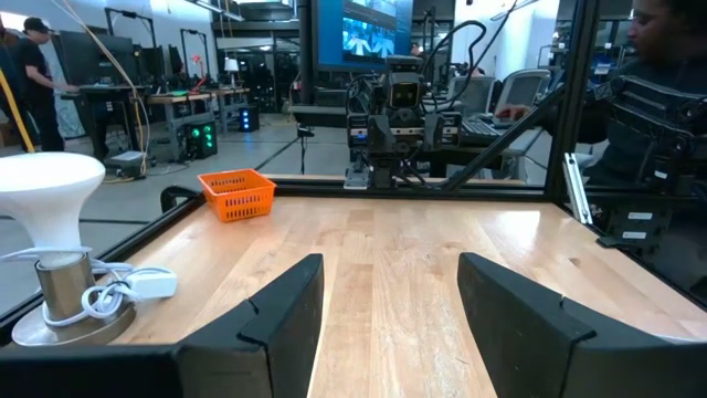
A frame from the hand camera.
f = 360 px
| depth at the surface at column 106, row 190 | 138.7 in |
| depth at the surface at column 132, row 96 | 151.2 in |
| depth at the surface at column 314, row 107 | 48.8 in |
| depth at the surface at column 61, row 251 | 12.5 in |
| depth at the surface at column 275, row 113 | 213.6 in |
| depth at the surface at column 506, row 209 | 28.3 in |
